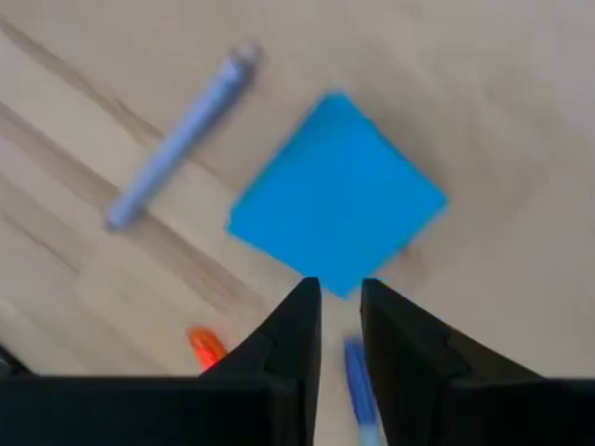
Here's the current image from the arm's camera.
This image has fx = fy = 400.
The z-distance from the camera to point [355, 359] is 22.7 centimetres.
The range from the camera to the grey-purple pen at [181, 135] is 22.0 centimetres.
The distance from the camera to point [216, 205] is 22.8 centimetres.
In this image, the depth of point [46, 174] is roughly 25.3 centimetres.
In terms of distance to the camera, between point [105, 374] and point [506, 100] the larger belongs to point [105, 374].
